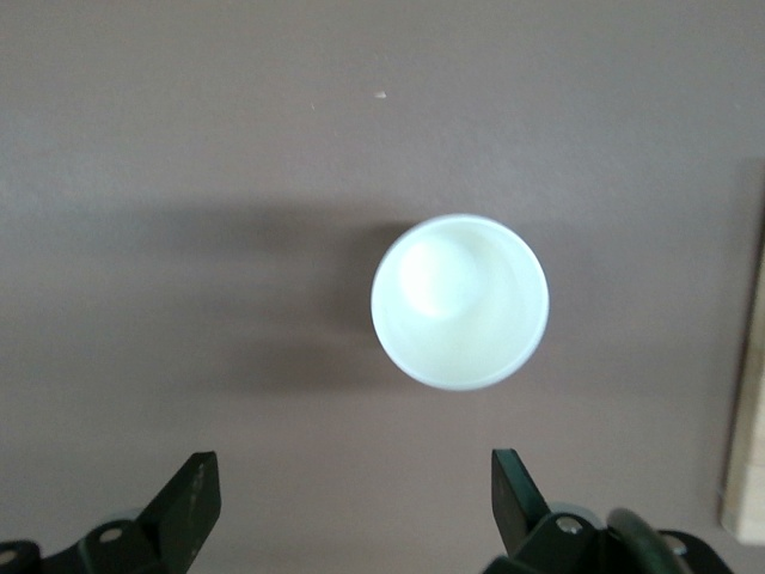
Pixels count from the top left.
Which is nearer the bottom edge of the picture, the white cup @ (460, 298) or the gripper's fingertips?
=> the gripper's fingertips
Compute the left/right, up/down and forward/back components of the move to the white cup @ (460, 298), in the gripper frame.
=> right 56 mm / up 42 mm / forward 112 mm
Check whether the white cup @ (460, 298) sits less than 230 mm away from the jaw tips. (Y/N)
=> Y
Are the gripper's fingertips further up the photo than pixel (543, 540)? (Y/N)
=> Y
